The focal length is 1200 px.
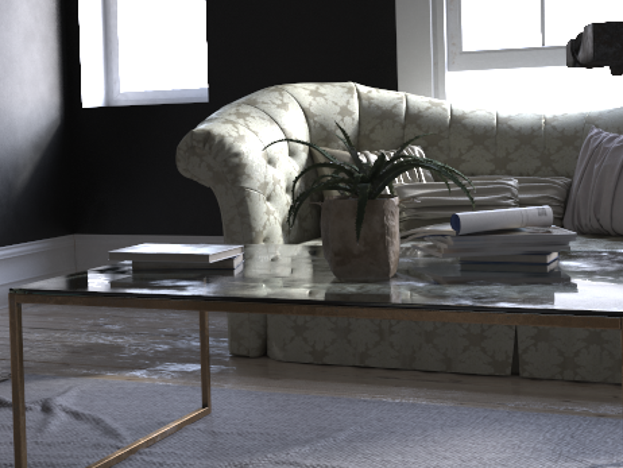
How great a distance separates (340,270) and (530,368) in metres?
1.71

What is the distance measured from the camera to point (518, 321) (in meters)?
2.47

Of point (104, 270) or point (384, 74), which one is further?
point (384, 74)

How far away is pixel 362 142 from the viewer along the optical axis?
5573mm

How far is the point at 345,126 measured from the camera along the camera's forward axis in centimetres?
550

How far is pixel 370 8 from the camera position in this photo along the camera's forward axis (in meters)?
6.29

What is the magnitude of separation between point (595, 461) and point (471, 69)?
3073mm

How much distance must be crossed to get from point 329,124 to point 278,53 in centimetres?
117

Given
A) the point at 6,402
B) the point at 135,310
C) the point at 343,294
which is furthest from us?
the point at 135,310

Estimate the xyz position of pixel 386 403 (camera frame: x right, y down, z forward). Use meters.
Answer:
(0.24, 0.56, 4.07)

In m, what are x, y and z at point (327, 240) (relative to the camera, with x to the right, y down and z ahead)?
(0.04, 0.02, 2.99)

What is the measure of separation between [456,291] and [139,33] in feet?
15.9

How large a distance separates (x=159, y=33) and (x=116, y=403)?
351cm

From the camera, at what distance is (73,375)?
15.1 feet

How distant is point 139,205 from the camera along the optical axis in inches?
271

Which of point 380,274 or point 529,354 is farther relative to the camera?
point 529,354

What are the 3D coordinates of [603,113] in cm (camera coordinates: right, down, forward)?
(127, -53, 540)

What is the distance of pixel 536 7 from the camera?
597 cm

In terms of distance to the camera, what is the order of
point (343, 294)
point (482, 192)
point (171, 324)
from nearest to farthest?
point (343, 294) < point (482, 192) < point (171, 324)

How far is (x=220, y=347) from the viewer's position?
16.9 ft

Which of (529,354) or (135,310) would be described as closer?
(529,354)

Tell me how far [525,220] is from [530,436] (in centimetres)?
77

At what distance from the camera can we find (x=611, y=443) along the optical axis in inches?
141
